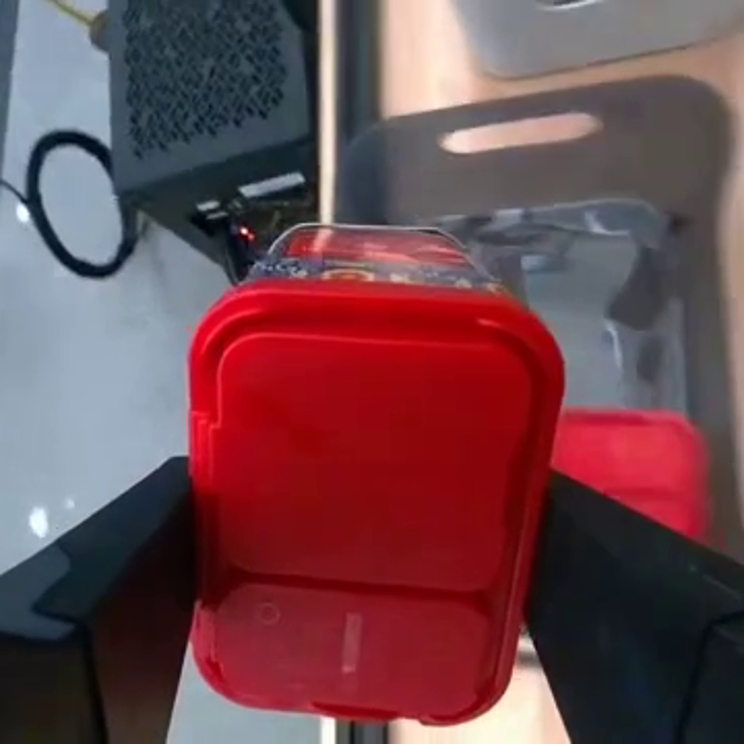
Prompt: Is the fingertip distance to the red-topped spice box @ x=375, y=497 shorter than 1 centimetre?
Response: No

